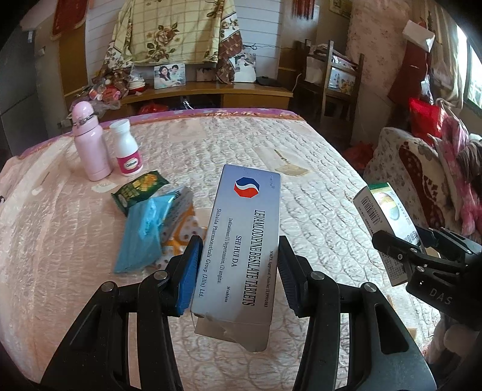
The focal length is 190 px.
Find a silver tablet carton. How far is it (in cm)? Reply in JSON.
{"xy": [243, 241], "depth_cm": 10.5}
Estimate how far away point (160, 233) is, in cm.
20.4
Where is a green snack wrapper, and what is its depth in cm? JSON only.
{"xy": [140, 190], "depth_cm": 25.2}
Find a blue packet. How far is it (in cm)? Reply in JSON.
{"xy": [142, 238], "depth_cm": 18.4}
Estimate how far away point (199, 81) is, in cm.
131.6
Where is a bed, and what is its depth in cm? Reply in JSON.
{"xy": [316, 193], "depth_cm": 31.9}
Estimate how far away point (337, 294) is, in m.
0.061
